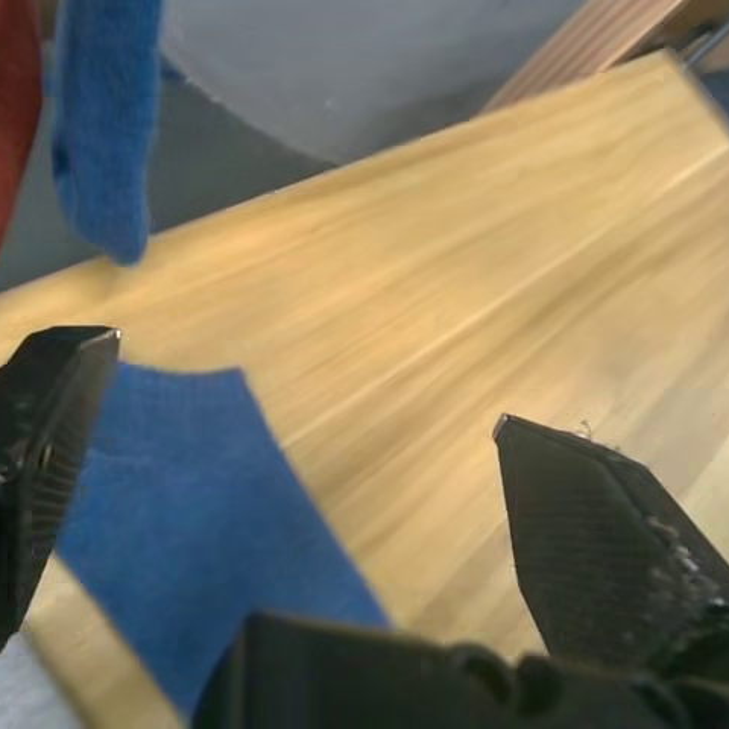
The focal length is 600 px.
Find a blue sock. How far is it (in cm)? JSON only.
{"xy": [192, 532], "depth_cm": 20.7}
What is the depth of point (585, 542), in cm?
7.9
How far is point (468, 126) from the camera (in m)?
0.358
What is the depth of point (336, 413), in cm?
24.2
